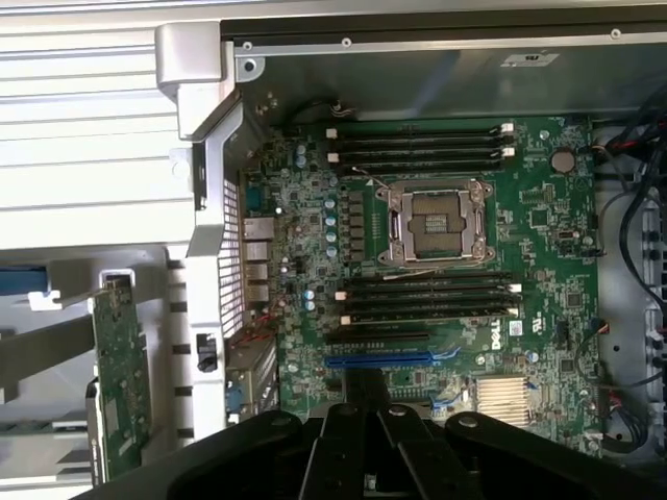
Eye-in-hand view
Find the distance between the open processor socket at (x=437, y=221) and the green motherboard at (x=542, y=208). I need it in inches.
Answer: 4
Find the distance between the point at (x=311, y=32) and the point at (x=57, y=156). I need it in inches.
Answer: 12
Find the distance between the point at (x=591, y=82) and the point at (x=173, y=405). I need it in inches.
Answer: 17
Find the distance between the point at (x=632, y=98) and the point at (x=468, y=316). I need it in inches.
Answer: 8
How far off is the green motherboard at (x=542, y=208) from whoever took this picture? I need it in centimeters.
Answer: 36
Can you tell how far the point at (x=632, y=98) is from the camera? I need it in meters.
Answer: 0.32
